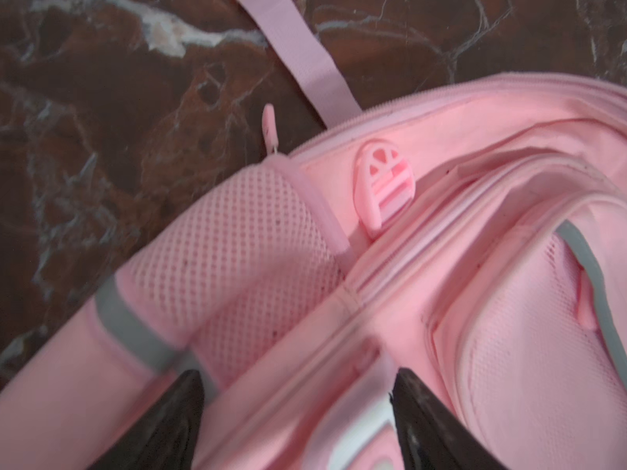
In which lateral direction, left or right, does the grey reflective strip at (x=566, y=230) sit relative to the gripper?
Right

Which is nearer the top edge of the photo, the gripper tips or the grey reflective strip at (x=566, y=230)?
The grey reflective strip at (x=566, y=230)

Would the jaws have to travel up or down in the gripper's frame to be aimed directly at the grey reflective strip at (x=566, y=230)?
Up

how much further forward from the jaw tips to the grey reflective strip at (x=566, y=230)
5.1cm

